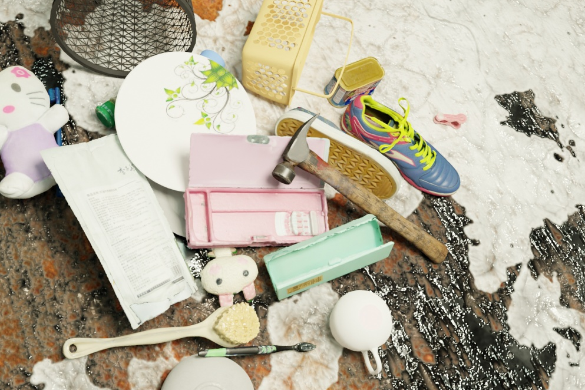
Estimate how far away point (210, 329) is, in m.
0.725
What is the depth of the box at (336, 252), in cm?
80.6
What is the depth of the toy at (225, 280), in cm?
81.3
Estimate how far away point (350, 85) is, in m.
0.951
